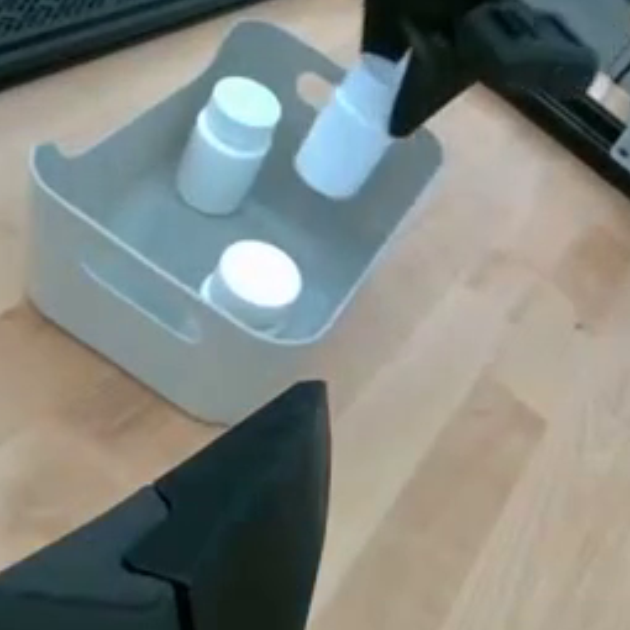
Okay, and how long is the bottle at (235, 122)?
approx. 7.7 cm
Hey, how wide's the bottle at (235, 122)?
approx. 3.7 cm
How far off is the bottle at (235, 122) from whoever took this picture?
approx. 39.8 cm
